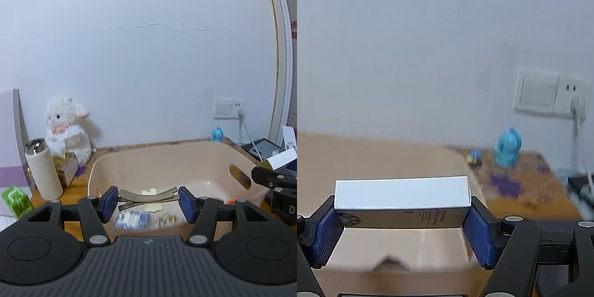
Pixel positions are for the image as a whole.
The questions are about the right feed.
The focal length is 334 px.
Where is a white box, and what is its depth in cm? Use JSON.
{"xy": [402, 198], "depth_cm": 12.8}
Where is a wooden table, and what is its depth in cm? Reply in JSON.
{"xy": [531, 184], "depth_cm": 55.6}
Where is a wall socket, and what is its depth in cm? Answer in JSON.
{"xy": [553, 93], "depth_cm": 64.5}
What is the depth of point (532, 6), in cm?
59.0
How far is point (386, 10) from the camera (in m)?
0.611
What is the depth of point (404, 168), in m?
0.396
